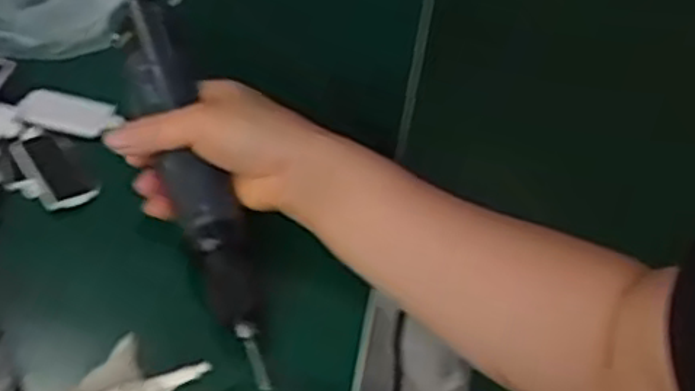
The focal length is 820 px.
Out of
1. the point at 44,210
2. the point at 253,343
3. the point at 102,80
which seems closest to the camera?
the point at 253,343

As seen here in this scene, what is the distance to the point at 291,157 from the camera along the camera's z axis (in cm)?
46.2

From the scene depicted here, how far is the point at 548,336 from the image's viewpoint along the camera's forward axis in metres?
0.455

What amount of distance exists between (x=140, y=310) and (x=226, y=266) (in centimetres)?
10.3

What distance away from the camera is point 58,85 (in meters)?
0.566

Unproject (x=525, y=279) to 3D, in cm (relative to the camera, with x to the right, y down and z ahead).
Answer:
(9.6, 4.5, 45.4)

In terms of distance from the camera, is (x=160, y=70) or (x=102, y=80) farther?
(x=102, y=80)

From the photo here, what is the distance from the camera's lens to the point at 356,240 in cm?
46.1

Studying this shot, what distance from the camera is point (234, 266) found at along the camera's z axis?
18.20 inches

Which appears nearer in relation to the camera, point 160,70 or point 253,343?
point 253,343

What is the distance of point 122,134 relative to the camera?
0.469 m

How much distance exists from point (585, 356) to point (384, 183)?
5.55 inches

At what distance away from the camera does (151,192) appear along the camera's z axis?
49.8 centimetres

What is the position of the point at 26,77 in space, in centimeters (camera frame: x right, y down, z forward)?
(-22.4, -8.2, 55.6)

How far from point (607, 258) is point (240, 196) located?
0.690 feet

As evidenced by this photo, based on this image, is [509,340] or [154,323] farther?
[154,323]

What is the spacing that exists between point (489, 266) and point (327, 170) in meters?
0.102

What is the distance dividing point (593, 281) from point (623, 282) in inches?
0.61

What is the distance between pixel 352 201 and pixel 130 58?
0.595ft

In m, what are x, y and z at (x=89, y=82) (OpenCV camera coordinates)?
(-0.184, -0.081, 0.571)

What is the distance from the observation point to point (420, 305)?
0.466 metres

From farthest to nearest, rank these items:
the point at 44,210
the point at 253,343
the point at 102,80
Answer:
the point at 102,80 → the point at 44,210 → the point at 253,343

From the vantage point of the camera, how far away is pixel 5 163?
512 millimetres
